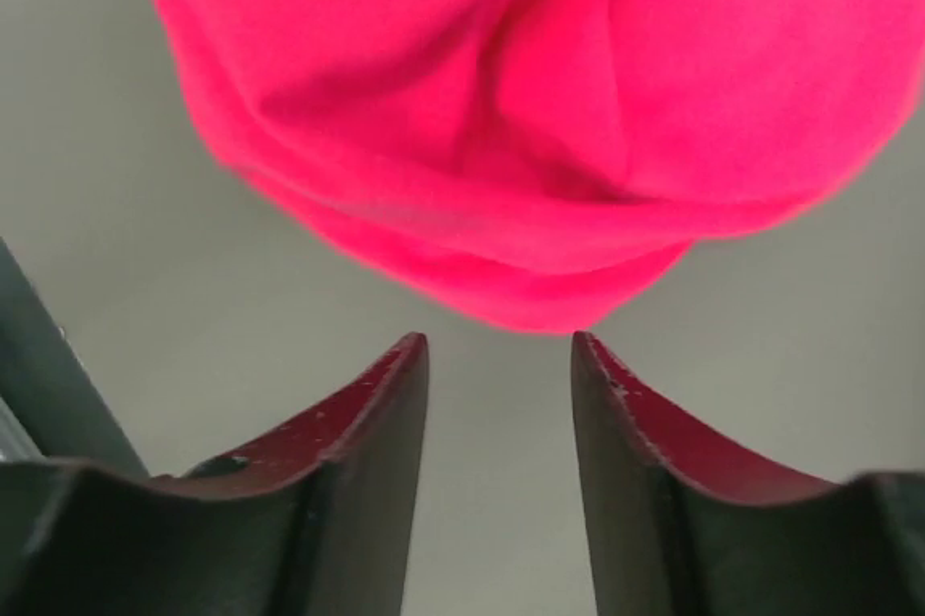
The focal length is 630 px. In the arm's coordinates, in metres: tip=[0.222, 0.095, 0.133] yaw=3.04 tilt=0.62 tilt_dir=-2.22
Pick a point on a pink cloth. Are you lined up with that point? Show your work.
Pink cloth: pixel (531, 81)
Where the gripper would land if lowered vertically: (407, 224)
Error right in the image ≈ 0.046 m
Error up in the image ≈ 0.053 m
Image right, in the arm's axes = (cos(yaw), sin(yaw)) = (cos(3.04), sin(3.04)) = (-0.995, 0.101)
Image up, in the arm's axes = (-sin(yaw), cos(yaw)) = (-0.101, -0.995)
Move = error right × image right + error up × image up = 0.046 × (-0.995, 0.101) + 0.053 × (-0.101, -0.995) = (-0.051, -0.048) m
New position = tip + move = (0.222, 0.095) + (-0.051, -0.048) = (0.171, 0.047) m
Length of the move = √((-0.051)² + (-0.048)²) = 0.070 m
Lined up (within 0.02 m)? 0.070 ≥ 0.02, so no
